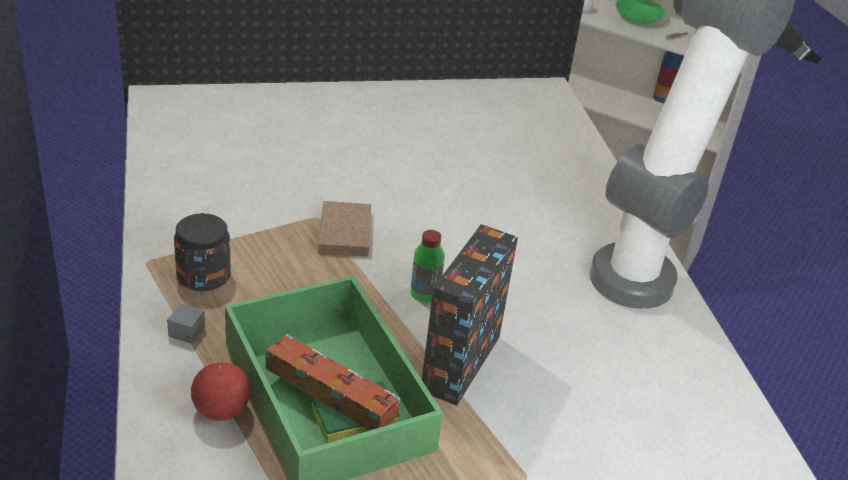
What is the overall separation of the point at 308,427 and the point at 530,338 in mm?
388

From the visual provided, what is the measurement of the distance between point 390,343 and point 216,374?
245 mm

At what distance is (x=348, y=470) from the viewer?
4.381 ft

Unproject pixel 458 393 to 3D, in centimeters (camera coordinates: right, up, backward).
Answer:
(4.8, -21.6, -145.3)

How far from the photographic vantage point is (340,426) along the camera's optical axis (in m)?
1.383

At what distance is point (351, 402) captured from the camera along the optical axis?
4.514 feet

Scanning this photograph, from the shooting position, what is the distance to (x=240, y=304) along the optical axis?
1486mm

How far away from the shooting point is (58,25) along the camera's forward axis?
12.626 ft

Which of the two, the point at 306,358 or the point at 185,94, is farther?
the point at 185,94

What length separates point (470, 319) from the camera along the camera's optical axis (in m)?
1.369

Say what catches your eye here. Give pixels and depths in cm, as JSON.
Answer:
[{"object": "box", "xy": [344, 228], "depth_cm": 174.2}]

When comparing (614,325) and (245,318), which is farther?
(614,325)

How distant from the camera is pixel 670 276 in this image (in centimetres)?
169.7

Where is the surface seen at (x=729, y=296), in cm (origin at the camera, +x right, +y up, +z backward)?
(86.6, -16.0, -293.0)

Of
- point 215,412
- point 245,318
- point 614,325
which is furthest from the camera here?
point 614,325

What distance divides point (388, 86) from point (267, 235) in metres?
0.578

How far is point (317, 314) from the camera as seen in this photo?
1.565 metres

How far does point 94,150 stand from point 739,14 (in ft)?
7.558
